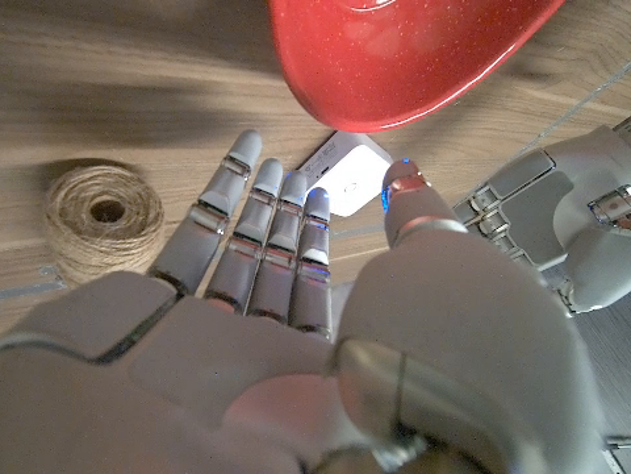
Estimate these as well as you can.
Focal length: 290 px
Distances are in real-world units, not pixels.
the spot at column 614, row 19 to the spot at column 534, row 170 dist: 16 cm
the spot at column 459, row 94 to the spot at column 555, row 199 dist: 13 cm
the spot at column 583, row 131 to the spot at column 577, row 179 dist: 35 cm
